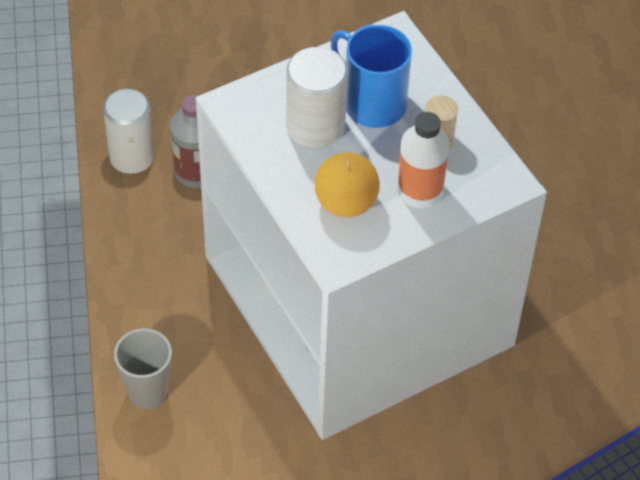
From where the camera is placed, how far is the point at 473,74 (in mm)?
2685

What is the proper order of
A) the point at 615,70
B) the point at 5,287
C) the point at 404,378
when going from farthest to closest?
the point at 5,287
the point at 615,70
the point at 404,378

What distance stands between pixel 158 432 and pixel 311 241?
0.412m

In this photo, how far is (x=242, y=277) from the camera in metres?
2.447

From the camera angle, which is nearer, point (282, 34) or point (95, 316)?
point (95, 316)

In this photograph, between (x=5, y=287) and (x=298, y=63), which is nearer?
(x=298, y=63)

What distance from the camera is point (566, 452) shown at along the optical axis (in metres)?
2.311

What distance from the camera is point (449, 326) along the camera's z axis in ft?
7.398

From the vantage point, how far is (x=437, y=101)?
2.112 m

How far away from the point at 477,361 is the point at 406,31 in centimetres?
46.6

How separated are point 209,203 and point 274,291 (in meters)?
0.196

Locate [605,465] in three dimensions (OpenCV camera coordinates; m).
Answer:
(0.374, 0.296, 2.282)

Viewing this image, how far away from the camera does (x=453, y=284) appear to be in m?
2.171

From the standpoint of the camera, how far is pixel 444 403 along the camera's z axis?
235.1cm

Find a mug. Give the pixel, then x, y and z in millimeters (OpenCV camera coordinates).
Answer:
[376, 89], at (68, -182, 2105)

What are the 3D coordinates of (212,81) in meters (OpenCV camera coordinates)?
(-0.165, -0.243, 2.667)

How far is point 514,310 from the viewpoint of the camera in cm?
232.0

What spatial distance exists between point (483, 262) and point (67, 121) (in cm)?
183.1
